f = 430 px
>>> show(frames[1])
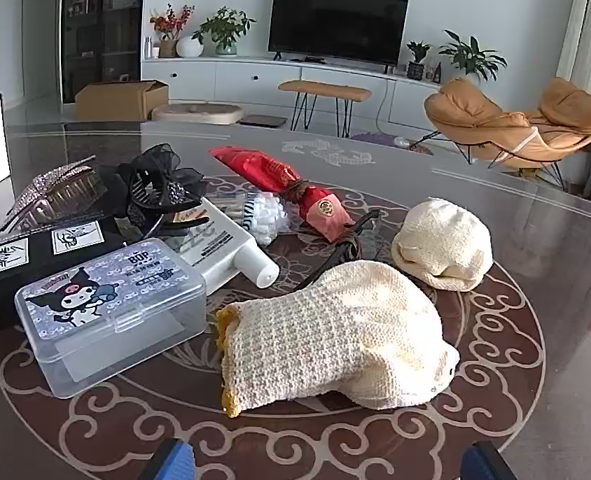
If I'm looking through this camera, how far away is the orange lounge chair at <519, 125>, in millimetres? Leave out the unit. 1549
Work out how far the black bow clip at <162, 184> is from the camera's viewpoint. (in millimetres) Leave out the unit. 263
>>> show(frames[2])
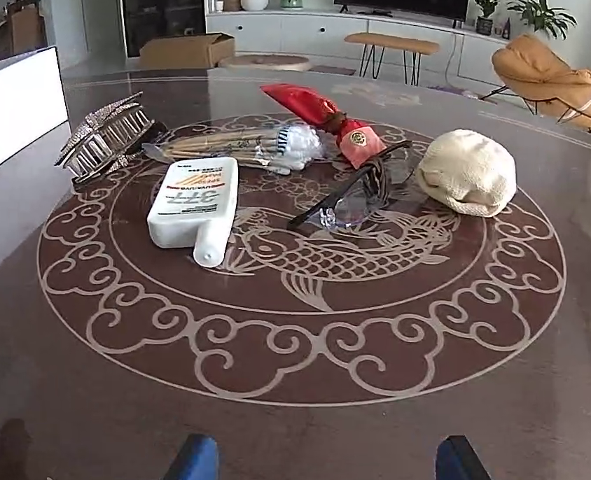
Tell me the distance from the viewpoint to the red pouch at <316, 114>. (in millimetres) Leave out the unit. 337
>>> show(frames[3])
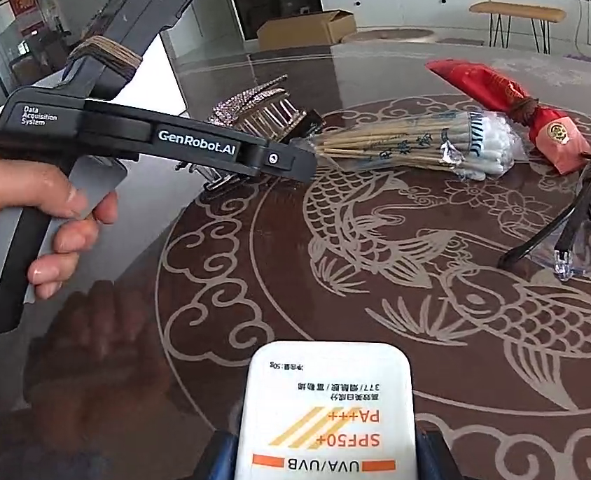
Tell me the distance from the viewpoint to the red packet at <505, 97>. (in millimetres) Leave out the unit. 230
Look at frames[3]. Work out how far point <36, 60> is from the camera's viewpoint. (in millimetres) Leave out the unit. 3992
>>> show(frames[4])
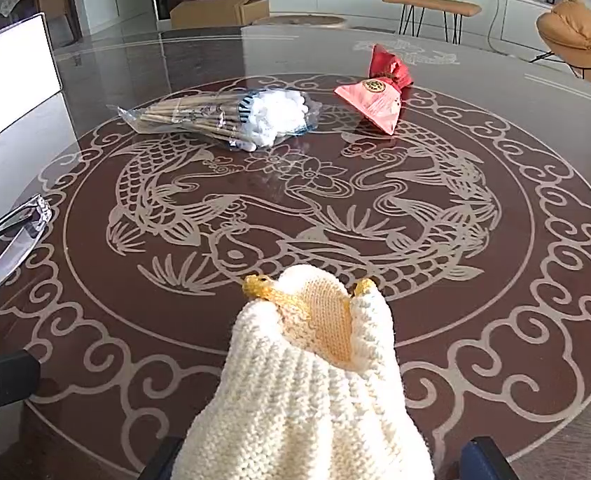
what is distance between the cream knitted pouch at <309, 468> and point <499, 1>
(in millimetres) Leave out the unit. 2791
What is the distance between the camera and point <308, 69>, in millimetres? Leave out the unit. 372
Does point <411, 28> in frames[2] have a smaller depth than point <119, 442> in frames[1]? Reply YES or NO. NO.
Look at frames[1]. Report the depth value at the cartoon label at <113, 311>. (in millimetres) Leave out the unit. 181
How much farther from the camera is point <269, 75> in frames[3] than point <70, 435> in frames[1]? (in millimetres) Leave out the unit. 341
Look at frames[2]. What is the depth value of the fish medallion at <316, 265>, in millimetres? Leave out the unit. 230
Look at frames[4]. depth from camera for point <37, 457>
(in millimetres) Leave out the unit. 116
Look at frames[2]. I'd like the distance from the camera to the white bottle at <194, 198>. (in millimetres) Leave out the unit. 251
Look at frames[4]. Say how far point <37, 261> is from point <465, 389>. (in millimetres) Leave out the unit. 206
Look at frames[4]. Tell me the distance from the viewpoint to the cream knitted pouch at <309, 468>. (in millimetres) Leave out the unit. 75
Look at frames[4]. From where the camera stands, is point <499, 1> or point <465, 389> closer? point <465, 389>
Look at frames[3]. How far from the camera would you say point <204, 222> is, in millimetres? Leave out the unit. 255
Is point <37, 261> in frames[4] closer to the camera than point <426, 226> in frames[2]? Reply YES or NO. YES.
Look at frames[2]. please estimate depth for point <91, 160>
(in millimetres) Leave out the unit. 301
